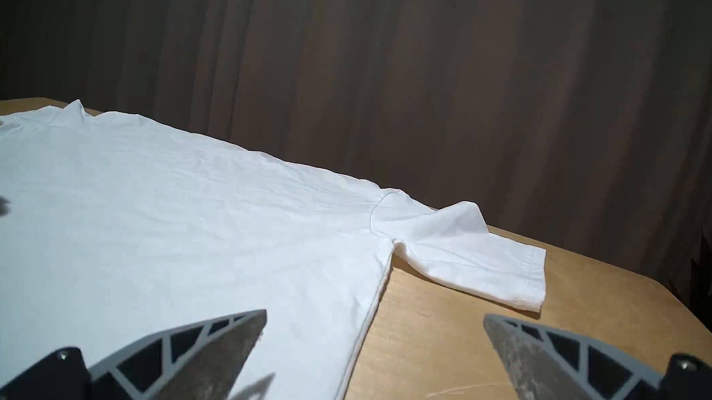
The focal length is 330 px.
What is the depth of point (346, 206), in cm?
34.8
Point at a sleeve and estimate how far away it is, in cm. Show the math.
Position in the image: (460, 236)
Edge pixels: (371, 216), (544, 271)
Size in the image = √((544 - 371)² + (271 - 216)²) = 182 px
Real size ≈ 17.8 cm
Depth = focal length × real size / size in the image = 330 × 17.8 / 182 = 32.3 cm
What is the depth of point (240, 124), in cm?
107.9
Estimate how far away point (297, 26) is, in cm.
95.6
